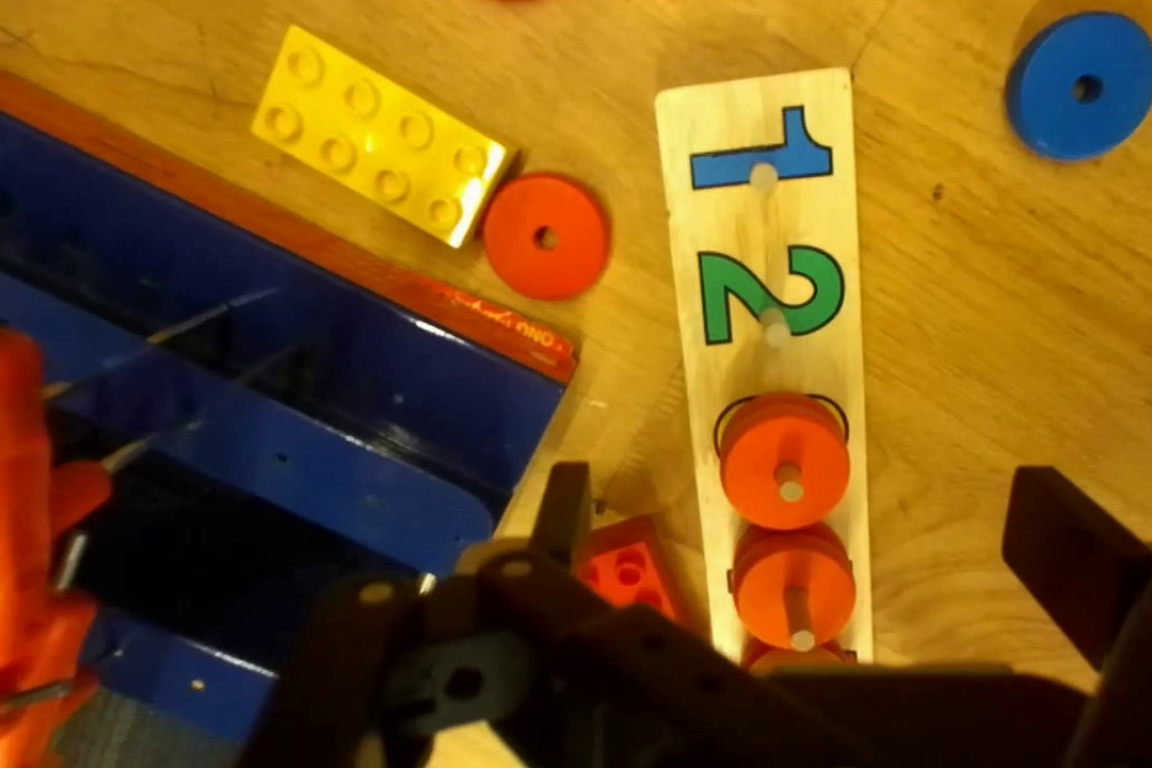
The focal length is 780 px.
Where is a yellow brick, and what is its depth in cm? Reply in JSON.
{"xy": [380, 139], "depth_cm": 21.2}
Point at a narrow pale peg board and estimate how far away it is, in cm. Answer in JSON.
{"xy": [729, 219], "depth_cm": 22.4}
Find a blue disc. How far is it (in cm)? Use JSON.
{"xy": [1085, 88], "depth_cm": 21.6}
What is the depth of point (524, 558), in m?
0.117
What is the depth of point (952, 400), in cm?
24.8
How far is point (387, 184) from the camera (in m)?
0.215
